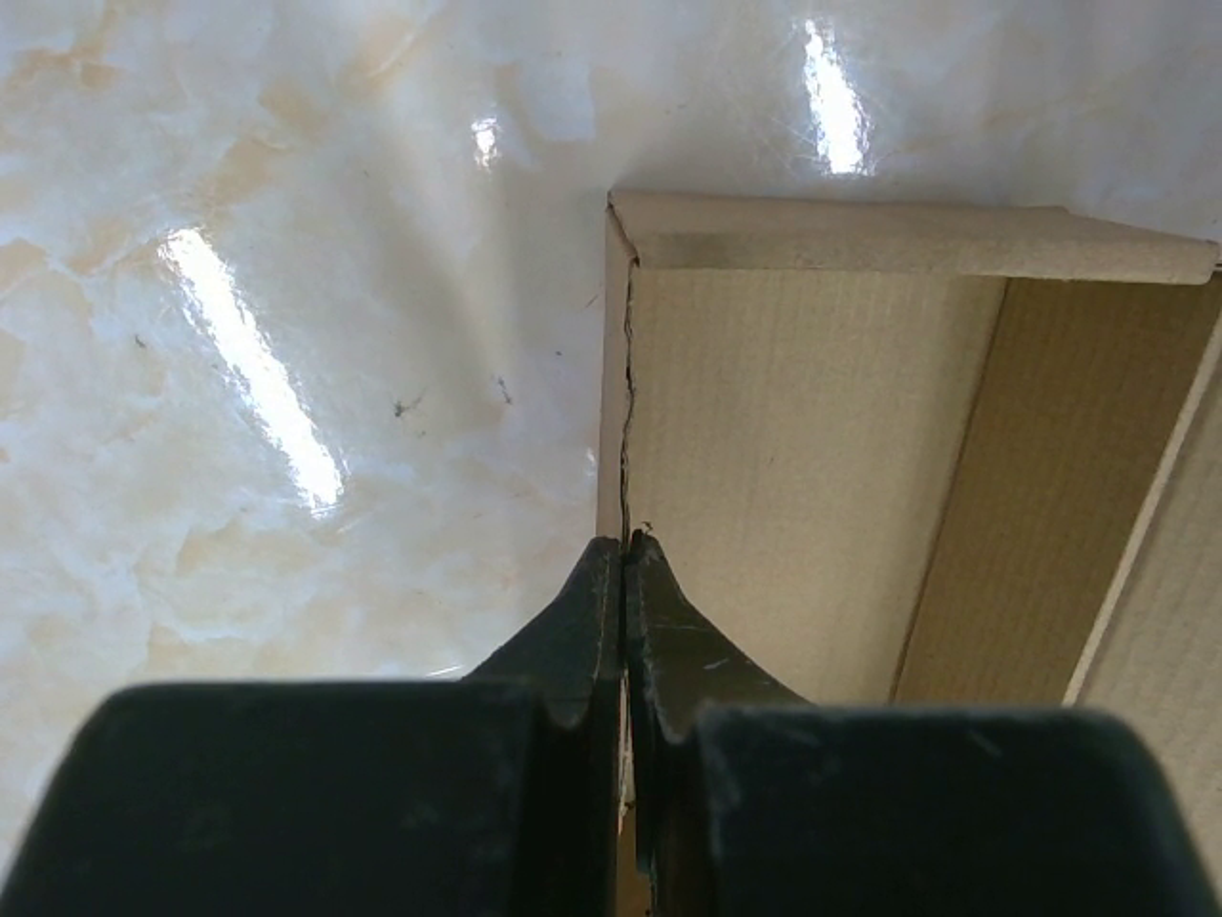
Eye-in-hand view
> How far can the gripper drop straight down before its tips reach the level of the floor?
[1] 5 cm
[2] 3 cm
2
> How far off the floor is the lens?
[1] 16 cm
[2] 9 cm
1
